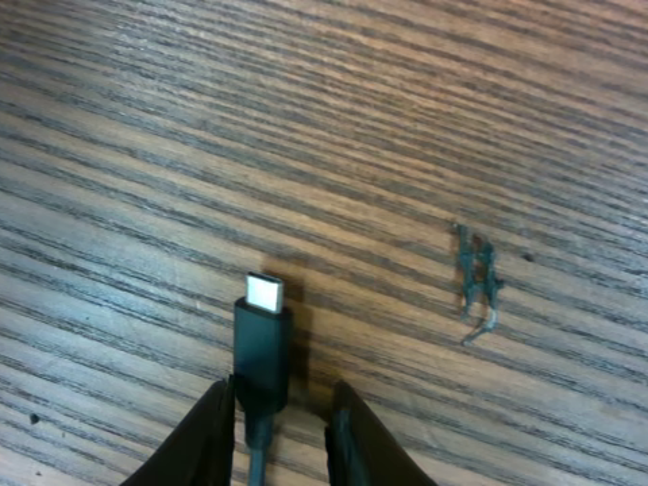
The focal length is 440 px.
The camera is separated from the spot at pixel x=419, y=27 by 7.5 cm.
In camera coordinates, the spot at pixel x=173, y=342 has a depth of 9.6 cm.
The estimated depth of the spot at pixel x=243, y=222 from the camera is 8.7 cm.
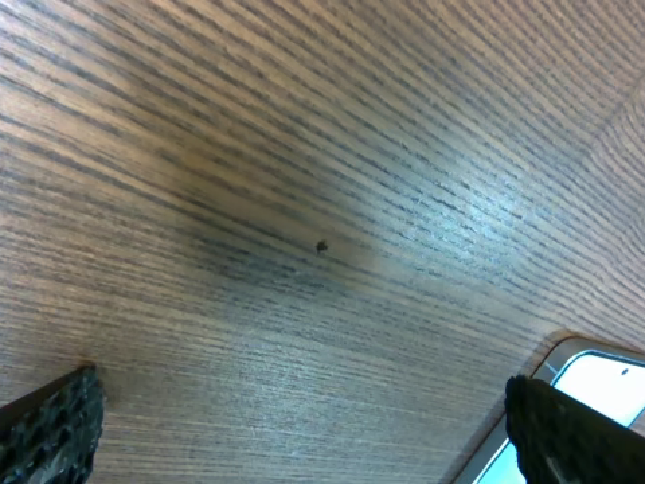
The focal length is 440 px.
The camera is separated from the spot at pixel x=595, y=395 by 16.6 cm.
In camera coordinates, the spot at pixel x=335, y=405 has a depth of 12.9 cm.
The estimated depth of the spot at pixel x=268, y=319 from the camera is 10.6 cm.
